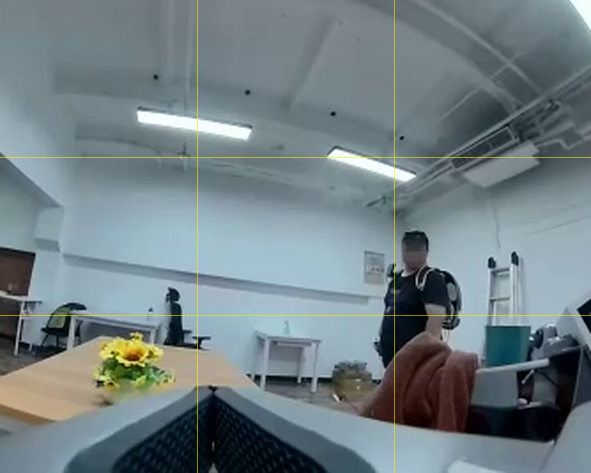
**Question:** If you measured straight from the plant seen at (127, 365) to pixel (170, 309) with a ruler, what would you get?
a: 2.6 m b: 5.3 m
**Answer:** a: 2.6 m

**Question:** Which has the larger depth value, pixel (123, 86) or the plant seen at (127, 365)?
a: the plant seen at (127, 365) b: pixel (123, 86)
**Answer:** b: pixel (123, 86)

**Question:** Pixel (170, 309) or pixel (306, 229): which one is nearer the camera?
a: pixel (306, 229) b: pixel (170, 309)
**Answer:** b: pixel (170, 309)

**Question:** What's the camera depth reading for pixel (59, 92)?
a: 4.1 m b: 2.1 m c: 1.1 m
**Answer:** b: 2.1 m

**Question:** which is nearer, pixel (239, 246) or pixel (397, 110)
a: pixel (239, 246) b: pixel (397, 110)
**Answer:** b: pixel (397, 110)

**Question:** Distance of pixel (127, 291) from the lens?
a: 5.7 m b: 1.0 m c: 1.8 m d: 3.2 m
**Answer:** d: 3.2 m

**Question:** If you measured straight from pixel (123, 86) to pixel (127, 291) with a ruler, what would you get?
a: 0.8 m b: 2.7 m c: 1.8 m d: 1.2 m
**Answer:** b: 2.7 m

